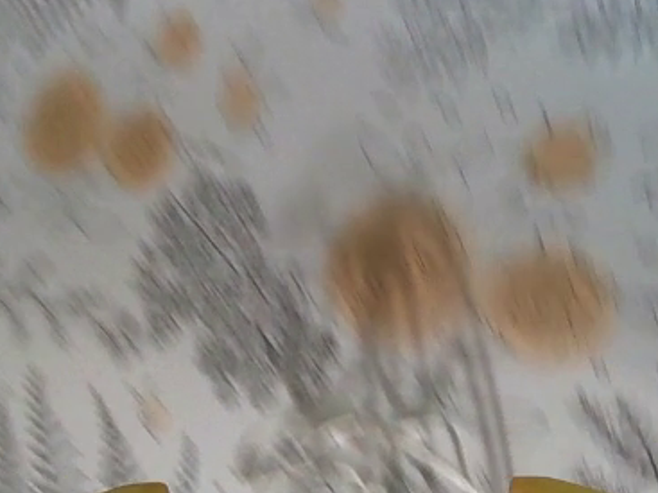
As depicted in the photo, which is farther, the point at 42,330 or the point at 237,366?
the point at 42,330

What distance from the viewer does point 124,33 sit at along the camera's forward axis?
25.7 cm

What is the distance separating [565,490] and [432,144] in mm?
126

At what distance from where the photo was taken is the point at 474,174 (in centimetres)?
18.9

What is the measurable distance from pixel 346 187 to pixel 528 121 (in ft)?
0.178

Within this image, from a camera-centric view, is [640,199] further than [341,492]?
No

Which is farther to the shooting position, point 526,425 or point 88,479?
point 88,479

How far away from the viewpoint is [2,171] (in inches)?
10.85

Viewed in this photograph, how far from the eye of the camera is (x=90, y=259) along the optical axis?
9.73 inches

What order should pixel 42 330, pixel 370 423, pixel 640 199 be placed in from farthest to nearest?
pixel 42 330 > pixel 370 423 > pixel 640 199

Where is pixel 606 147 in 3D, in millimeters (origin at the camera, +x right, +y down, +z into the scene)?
(70, -25, 175)

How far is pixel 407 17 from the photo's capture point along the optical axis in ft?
0.674

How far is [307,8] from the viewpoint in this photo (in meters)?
0.222

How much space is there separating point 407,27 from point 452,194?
53 mm

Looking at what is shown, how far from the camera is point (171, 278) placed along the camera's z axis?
0.230 metres

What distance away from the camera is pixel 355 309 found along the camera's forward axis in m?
0.199

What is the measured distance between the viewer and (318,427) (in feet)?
0.650

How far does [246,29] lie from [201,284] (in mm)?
85

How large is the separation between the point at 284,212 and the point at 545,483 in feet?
0.459

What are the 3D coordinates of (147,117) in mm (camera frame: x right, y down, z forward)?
(-63, -45, 245)

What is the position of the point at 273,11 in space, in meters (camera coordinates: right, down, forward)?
(-0.018, -0.076, 0.228)

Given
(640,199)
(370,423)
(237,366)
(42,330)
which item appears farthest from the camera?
(42,330)

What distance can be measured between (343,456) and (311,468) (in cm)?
1.1
